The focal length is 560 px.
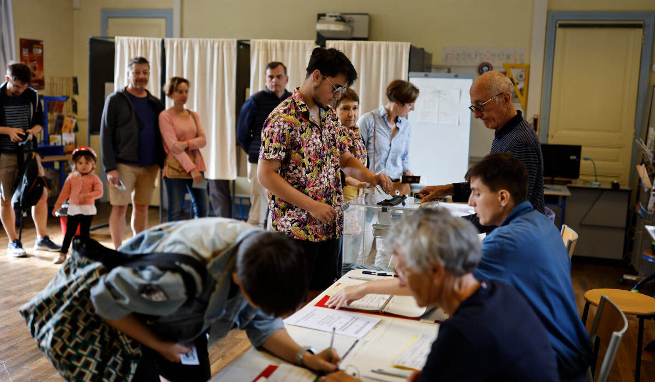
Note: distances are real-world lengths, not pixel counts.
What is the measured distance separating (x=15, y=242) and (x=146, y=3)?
3630mm

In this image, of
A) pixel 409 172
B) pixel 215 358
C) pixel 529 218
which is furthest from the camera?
pixel 409 172

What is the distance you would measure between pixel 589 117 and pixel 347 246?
4.42m

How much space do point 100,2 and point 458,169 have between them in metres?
5.16

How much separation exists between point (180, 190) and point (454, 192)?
2793 mm

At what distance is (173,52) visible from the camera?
5.89 meters

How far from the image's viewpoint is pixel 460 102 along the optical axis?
5.14 meters

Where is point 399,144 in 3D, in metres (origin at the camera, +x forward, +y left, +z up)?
(4.08, -0.53, 0.34)

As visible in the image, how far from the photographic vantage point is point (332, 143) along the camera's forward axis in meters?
2.42

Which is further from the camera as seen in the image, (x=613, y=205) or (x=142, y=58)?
(x=613, y=205)

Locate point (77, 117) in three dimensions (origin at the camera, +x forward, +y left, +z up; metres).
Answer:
(7.48, 3.35, 0.99)

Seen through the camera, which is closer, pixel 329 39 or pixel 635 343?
pixel 635 343

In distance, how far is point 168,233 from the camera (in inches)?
50.3

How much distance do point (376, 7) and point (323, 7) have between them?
0.62 meters

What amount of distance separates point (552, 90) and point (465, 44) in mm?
1051

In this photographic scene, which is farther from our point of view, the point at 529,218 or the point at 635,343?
the point at 635,343

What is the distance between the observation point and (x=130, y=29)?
23.6 ft

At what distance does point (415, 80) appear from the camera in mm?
5207

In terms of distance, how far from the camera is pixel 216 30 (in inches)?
268

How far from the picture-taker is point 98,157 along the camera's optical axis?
7.39 metres

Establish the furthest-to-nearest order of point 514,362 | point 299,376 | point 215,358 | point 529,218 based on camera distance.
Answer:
1. point 215,358
2. point 529,218
3. point 299,376
4. point 514,362

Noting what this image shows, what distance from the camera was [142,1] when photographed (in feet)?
23.3

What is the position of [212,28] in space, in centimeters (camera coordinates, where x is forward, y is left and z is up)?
(682, 141, 199)
